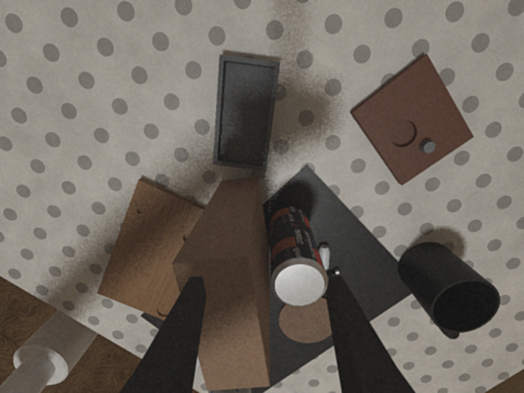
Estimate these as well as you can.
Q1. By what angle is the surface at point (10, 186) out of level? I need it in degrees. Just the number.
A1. 0

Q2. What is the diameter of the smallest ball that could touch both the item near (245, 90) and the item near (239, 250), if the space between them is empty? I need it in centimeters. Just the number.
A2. 1.3

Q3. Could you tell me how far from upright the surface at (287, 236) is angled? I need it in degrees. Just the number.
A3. 0

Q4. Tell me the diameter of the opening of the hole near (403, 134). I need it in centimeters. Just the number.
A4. 3.1

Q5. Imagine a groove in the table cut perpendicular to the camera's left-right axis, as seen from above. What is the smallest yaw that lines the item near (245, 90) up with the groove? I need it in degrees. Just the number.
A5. 3

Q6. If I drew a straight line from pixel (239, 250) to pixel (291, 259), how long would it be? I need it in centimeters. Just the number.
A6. 8.1

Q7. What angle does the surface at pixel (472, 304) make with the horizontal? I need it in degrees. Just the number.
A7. 90

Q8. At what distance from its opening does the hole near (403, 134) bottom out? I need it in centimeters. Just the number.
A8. 0.7

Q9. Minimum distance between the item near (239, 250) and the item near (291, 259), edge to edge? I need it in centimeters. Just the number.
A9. 0.6

